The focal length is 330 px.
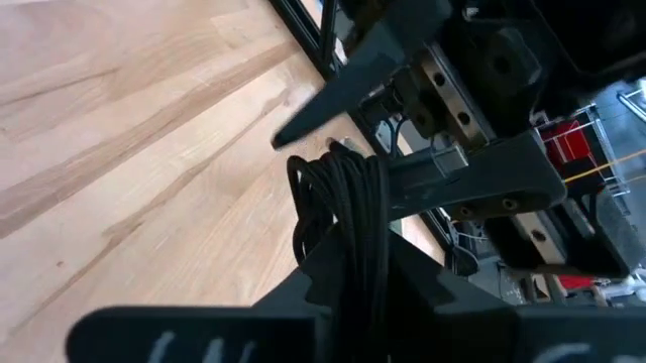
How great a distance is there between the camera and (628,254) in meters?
0.124

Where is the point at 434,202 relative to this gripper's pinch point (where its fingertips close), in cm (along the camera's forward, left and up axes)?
(1.4, -3.1, 1.1)

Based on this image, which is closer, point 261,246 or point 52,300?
point 52,300

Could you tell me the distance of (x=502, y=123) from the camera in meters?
0.137

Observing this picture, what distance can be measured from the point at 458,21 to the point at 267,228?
281 mm

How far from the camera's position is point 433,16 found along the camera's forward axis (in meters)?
0.115

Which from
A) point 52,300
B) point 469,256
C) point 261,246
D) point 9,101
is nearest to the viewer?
point 52,300

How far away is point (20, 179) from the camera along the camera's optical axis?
0.211 meters

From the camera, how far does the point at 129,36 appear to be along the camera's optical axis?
31.6 centimetres

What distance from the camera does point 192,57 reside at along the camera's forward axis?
369 mm

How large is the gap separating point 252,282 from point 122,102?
0.665 ft

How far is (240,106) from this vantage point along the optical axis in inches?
15.77

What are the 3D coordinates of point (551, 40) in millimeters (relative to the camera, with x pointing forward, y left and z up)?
(121, -85, 53)

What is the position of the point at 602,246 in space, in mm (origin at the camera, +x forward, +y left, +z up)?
(131, -112, -25)

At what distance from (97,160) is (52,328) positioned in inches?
4.70

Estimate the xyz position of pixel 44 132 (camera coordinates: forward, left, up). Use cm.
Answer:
(23.2, 20.0, 3.7)

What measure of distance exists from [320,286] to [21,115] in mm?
272

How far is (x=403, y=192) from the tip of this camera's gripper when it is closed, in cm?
2.8

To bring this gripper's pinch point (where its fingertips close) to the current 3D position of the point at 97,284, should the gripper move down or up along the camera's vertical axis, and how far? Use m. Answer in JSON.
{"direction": "down", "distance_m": 0.051}

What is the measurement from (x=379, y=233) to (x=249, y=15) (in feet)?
1.653

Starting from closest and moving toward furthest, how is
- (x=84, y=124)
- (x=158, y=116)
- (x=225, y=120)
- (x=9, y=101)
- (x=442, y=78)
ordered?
(x=442, y=78), (x=9, y=101), (x=84, y=124), (x=158, y=116), (x=225, y=120)

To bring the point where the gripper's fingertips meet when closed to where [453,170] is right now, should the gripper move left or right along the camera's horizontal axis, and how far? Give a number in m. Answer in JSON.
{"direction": "right", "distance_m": 0.038}

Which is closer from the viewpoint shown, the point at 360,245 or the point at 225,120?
the point at 360,245

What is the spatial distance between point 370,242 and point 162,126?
284mm

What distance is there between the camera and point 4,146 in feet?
0.695

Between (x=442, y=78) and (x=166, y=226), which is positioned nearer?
(x=442, y=78)

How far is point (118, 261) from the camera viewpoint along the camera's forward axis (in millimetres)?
237
